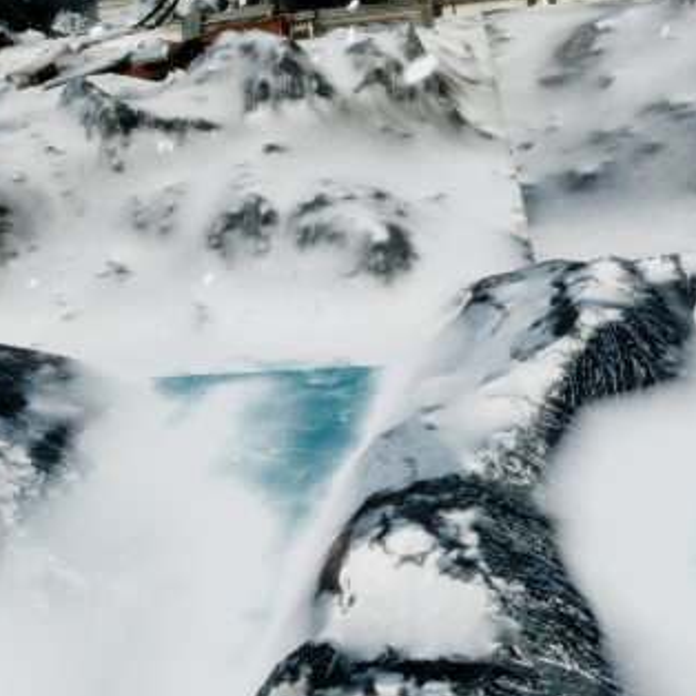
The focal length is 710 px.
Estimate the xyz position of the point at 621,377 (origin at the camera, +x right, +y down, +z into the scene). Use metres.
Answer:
(1.23, 0.15, 3.15)

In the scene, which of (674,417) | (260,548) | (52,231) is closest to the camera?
(260,548)

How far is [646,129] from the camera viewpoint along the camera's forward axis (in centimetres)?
496

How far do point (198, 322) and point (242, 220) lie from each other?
753 mm

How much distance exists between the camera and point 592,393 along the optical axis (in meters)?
3.12

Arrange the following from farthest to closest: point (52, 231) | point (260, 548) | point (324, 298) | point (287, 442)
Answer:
point (52, 231), point (324, 298), point (287, 442), point (260, 548)

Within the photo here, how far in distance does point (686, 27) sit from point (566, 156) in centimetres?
172

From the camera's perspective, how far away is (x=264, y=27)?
22.9 feet

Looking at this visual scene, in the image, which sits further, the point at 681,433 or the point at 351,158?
the point at 351,158

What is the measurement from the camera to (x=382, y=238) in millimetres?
4285

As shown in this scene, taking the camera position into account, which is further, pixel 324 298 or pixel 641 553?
pixel 324 298

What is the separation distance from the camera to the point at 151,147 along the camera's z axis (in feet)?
17.1

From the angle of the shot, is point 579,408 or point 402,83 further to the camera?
point 402,83

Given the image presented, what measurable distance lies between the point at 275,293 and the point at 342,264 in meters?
0.43

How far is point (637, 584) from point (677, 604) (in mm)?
144

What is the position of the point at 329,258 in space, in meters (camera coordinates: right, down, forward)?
(-0.11, -0.52, 4.35)

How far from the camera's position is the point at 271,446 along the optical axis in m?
3.53

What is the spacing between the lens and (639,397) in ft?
10.3

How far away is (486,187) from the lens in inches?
200

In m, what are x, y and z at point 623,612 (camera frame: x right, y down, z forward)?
(0.92, 0.89, 2.28)

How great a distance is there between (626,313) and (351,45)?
11.2 feet

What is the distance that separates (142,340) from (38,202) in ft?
4.84

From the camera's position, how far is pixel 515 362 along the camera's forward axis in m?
3.27
